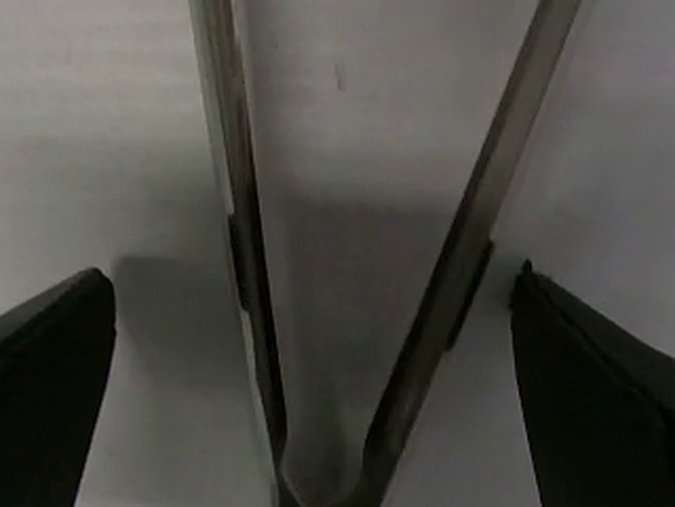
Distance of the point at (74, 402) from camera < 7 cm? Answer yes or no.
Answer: no
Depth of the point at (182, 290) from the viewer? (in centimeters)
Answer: 15.4 cm
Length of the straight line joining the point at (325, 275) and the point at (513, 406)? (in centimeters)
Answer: 4.7 cm
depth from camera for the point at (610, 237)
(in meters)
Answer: 0.144 m
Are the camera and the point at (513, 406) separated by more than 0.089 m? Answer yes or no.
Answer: yes
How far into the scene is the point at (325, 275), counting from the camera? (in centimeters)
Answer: 15.1 cm
